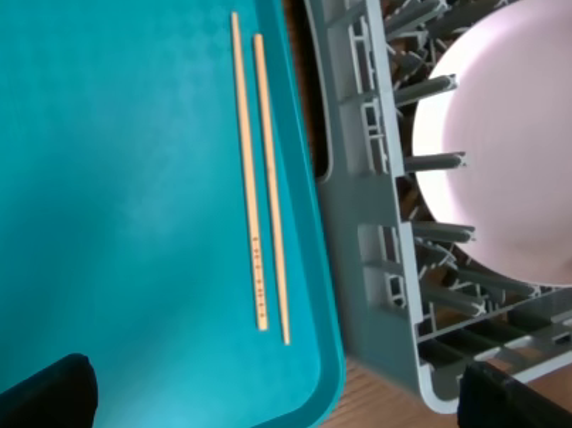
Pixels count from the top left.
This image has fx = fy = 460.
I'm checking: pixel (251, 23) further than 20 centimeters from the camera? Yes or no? Yes
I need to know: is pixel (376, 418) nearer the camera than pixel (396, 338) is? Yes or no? No
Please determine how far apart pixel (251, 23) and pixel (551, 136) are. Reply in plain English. Approximately 23.2 centimeters.
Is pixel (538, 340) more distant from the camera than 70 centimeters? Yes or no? No
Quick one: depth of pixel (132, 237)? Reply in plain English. Depth: 32.3 centimeters.
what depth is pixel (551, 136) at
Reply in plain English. 32.8 centimeters from the camera.
